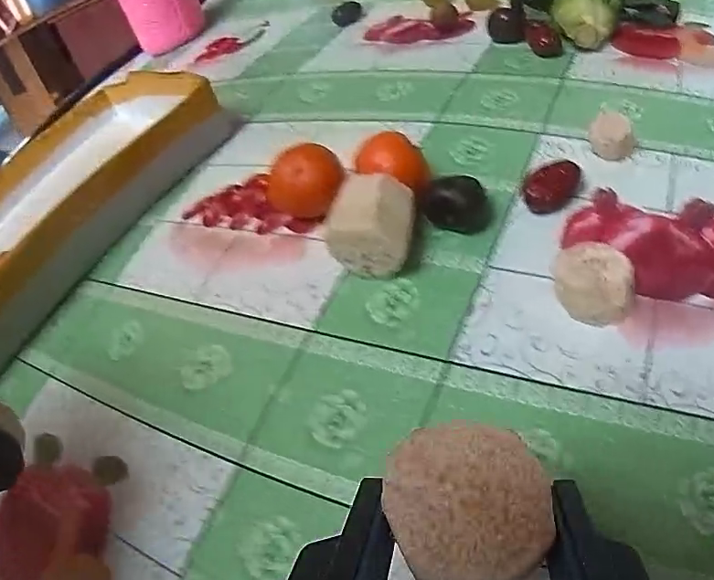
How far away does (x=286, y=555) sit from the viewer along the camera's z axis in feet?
0.53

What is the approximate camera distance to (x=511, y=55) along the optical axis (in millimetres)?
331

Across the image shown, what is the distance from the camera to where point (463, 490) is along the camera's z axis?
98mm

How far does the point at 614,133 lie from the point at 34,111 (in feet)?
8.08

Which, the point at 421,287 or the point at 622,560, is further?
the point at 421,287

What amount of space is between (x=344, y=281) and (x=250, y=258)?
5.4cm

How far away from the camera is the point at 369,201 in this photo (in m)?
0.21

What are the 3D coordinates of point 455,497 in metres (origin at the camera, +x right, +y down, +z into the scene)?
(0.017, 0.038, 0.097)

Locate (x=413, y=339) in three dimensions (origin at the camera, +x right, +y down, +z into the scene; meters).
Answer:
(0.021, 0.018, 0.204)

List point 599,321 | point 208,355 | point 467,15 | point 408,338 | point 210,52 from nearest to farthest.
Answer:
point 599,321, point 408,338, point 208,355, point 467,15, point 210,52

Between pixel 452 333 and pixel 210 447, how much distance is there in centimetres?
9.9

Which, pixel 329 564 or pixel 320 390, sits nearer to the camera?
pixel 329 564

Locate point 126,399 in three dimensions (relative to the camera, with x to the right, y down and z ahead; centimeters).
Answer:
(-10.1, 4.4, 22.7)

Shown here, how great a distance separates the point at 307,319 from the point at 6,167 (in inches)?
13.39

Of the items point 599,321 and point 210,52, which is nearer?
point 599,321

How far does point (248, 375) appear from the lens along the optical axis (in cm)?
21.5

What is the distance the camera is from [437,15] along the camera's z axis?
371 millimetres

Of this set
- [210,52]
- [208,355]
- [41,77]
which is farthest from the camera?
[41,77]

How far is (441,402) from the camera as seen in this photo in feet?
0.60

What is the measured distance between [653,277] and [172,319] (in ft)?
0.68

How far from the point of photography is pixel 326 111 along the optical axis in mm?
335

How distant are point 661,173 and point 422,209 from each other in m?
0.11

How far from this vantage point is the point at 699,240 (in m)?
0.20
